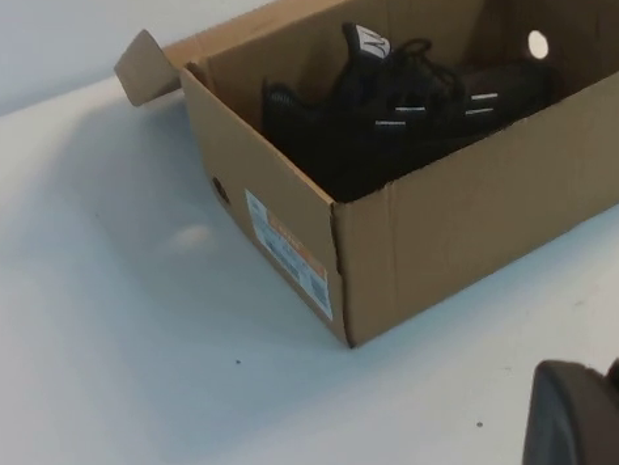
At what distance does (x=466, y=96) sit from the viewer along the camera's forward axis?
63.0cm

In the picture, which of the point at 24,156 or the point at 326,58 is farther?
the point at 24,156

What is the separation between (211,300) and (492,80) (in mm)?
288

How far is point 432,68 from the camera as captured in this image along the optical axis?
629mm

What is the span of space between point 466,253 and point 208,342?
18.6cm

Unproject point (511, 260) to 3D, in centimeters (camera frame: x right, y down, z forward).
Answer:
(14.2, 2.0, 56.4)

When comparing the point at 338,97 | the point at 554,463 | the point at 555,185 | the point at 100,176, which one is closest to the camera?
the point at 554,463

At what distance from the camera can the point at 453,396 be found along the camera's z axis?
487mm

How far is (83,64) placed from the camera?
844 millimetres

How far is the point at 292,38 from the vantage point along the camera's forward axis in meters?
0.62

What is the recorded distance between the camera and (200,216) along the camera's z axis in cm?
65.2

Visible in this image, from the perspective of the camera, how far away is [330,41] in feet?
2.11

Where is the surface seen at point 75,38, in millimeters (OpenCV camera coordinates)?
(-240, -199, 821)

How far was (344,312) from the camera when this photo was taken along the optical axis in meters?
0.50

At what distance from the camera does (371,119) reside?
600 millimetres

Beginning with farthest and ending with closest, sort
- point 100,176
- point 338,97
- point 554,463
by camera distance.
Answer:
point 100,176, point 338,97, point 554,463

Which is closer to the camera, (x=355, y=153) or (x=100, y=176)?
(x=355, y=153)

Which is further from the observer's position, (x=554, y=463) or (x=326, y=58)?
(x=326, y=58)

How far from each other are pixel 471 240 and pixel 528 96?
186mm

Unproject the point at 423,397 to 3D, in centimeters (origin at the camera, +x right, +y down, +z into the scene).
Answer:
(7.0, 10.2, 48.9)

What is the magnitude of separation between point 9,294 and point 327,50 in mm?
317

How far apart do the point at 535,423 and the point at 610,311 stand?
0.44 m

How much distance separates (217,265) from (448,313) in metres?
0.18
